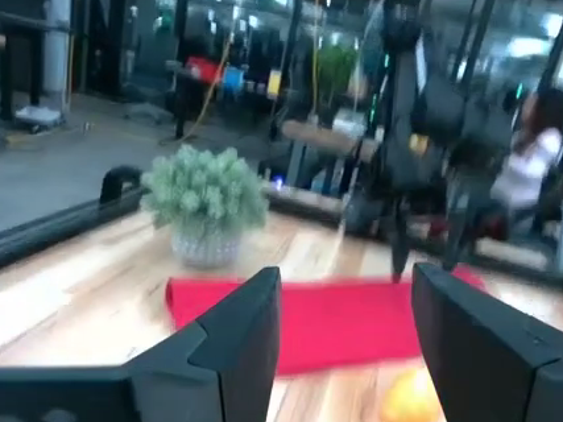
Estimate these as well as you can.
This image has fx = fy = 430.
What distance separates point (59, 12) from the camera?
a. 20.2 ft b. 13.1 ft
b. 13.1 ft
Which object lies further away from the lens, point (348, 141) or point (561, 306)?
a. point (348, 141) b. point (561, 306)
a. point (348, 141)
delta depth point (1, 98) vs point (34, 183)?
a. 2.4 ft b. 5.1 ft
a. 2.4 ft
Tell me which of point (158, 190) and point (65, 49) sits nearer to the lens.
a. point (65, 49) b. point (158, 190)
b. point (158, 190)
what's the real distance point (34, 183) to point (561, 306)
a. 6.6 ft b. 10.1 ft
b. 10.1 ft
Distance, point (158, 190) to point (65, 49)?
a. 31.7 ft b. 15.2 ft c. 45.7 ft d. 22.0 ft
b. 15.2 ft
